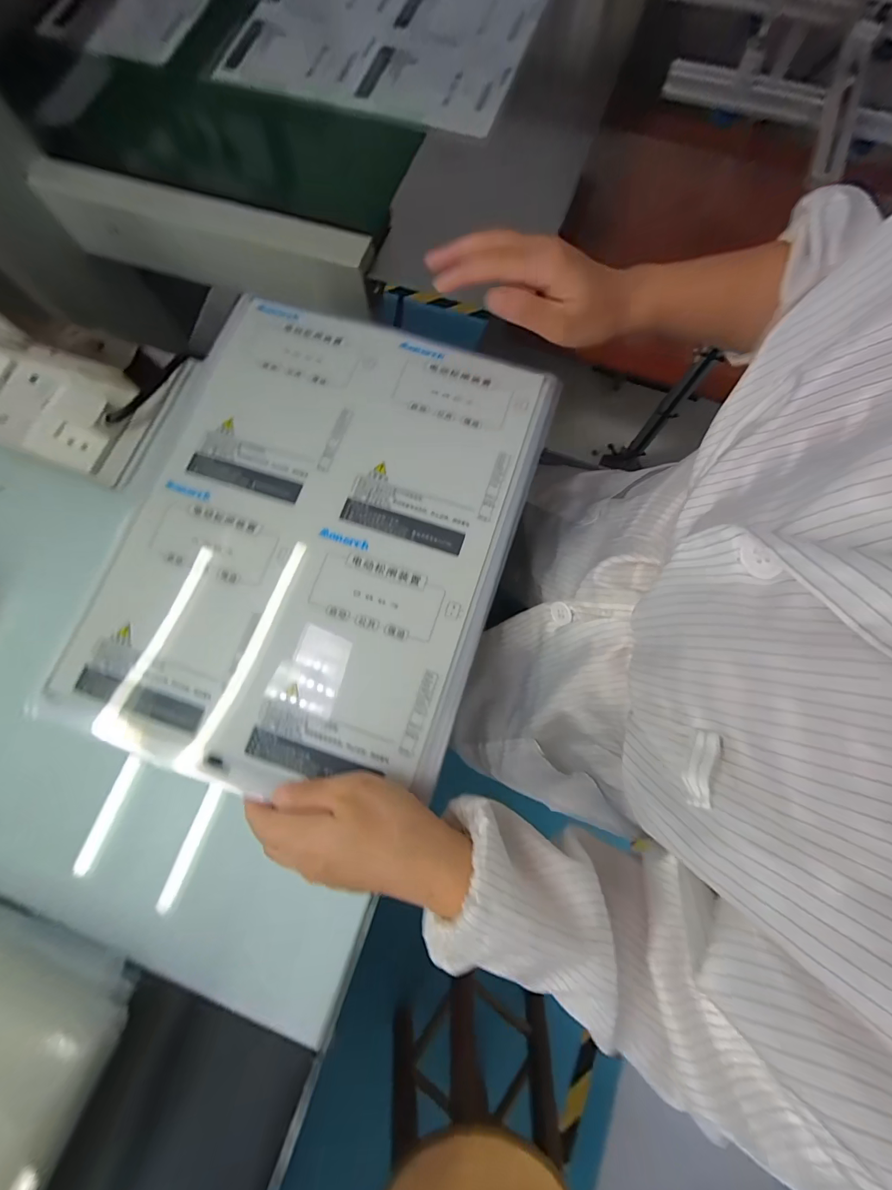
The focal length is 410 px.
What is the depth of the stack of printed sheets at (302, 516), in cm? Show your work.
Edges: (382, 326), (232, 792)
Physical span ≈ 38.2 cm
Apparent span = sqrt((382 - 232)^2 + (792 - 326)^2) = 490 px
Depth = focal length * physical span / apparent span = 410 * 38.2 / 490 = 32.0 cm
